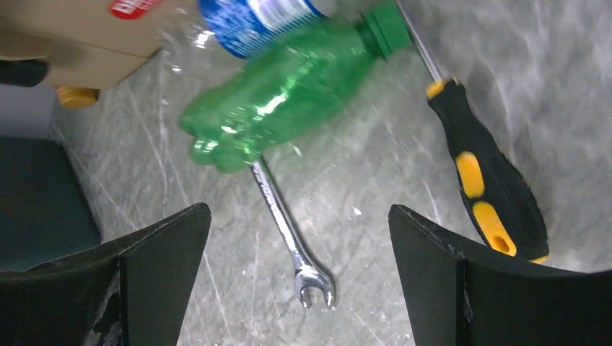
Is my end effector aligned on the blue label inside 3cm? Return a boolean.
false
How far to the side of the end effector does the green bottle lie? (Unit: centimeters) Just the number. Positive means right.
-0.5
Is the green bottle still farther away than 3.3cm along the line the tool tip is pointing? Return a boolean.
true
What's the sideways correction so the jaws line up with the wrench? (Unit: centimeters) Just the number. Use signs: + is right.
+0.5
